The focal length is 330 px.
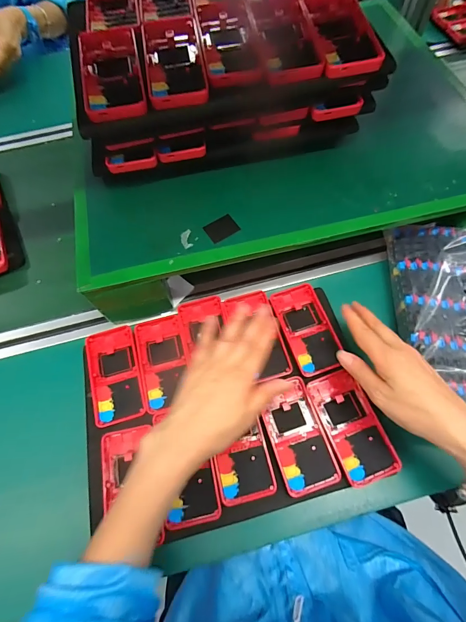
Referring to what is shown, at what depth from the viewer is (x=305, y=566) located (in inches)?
15.22

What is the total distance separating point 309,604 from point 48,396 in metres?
0.795

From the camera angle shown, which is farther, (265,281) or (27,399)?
(27,399)

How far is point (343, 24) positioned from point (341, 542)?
23.12 inches

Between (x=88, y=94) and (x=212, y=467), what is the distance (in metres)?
0.423

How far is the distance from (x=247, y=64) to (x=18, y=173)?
0.530 metres

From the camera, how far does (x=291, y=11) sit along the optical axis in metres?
0.388

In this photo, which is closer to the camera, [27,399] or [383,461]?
[383,461]

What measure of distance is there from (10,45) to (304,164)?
75.9 centimetres

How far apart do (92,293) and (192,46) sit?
0.998 feet

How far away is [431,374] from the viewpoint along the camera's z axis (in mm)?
329

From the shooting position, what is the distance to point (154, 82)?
1.161 feet

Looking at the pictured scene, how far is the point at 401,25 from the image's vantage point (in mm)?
632

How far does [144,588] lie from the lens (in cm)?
29.8

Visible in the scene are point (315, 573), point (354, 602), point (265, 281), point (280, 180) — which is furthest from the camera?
point (265, 281)

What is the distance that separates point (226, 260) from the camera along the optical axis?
0.405 metres

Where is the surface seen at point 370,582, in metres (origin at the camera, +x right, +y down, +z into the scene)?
(0.149, 0.293, 0.360)

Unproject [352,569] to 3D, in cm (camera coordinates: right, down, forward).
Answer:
(12.8, 27.8, 35.9)

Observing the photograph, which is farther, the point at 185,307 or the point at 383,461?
the point at 185,307

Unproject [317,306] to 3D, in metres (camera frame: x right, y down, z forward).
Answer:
(0.116, -0.007, 0.460)

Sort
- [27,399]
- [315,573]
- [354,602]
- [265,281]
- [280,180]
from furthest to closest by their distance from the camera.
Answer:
[27,399], [265,281], [280,180], [315,573], [354,602]

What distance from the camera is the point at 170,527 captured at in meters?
0.352

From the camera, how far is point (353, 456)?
1.236ft
